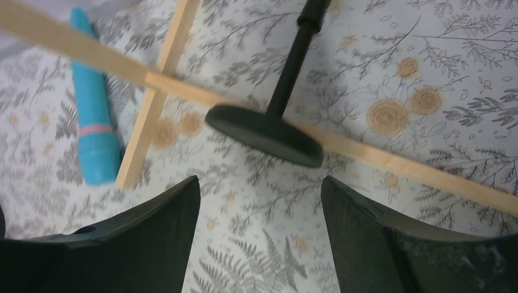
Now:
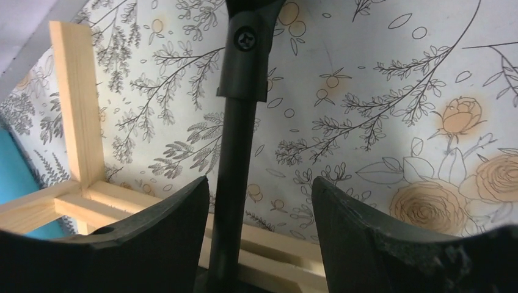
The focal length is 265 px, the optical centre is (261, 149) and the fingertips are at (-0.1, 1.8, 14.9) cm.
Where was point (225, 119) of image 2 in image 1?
[295, 40]
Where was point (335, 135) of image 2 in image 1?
[344, 69]
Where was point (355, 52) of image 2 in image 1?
[362, 28]
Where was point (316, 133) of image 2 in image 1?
[334, 67]
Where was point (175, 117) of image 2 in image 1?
[245, 47]
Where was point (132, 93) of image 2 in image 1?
[219, 28]
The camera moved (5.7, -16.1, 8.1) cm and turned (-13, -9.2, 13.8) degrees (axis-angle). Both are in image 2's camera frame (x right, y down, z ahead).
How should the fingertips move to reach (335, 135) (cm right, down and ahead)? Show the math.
Match in image 1: (344, 69)
Lens distortion: small
With the camera's turn undone = (344, 69) rotated by (13, 9.2, -13.8) degrees = (372, -38)
Shift in y = -38 - 135 = -173 px
Pixels from centre = -38 - 149 = -187 px
Depth = (focal length * move down - pixels from centre * move ahead) / shift = (265 * (-16.1) - (-187) * 8.1) / (-173) = (-4266.5 - (-1514.7)) / (-173) = -2751.8 / (-173) = 15.9 cm
Right of the camera = (x - centre x) * depth / focal length = (335 - 261) * 15.9 / 265 = 4.4 cm
Down from the camera = (y - centre y) * depth / focal length = (135 - 149) * 15.9 / 265 = -0.8 cm
From the fingertips = (right, down, depth) - fingertips = (4.4, -0.8, 15.9) - (-0.1, 1.8, 14.9) = (4.5, -2.6, 1.0) cm
Is that point where the fingertips would close? no
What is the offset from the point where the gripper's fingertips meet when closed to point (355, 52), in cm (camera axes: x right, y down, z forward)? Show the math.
Match in image 1: (362, 28)
Lens distortion: small
With the camera's turn undone = (362, 28) rotated by (13, 9.2, -13.8) degrees = (387, -102)
Shift in y = -102 - 52 = -154 px
Pixels from centre = -102 - 149 = -251 px
Depth = (focal length * move down - pixels from centre * move ahead) / shift = (265 * (-16.1) - (-251) * 8.1) / (-154) = (-4266.5 - (-2033.1)) / (-154) = -2233.4 / (-154) = 14.5 cm
Right of the camera = (x - centre x) * depth / focal length = (355 - 261) * 14.5 / 265 = 5.1 cm
Down from the camera = (y - centre y) * depth / focal length = (52 - 149) * 14.5 / 265 = -5.3 cm
From the fingertips = (right, down, depth) - fingertips = (5.1, -5.3, 14.5) - (-0.1, 1.8, 14.9) = (5.2, -7.1, -0.4) cm
Is that point where the fingertips would close? no
